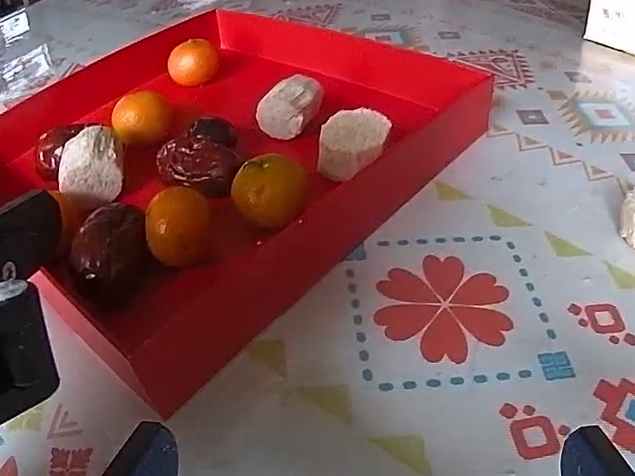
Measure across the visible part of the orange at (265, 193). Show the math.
Real span ≈ 3.2 cm
Opposite edges: (242, 217), (297, 162)
Span in the image = √((297 - 242)² + (217 - 162)²) = 78 px
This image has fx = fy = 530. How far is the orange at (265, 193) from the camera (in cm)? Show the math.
Depth = focal length · real span / span in the image = 530 · 3.2 / 78 = 21.7 cm
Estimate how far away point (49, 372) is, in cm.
7.6
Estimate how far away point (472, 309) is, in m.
0.20
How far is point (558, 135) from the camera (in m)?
0.29
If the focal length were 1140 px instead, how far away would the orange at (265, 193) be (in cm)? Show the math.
Depth = focal length · real span / span in the image = 1140 · 3.2 / 78 = 46.8 cm
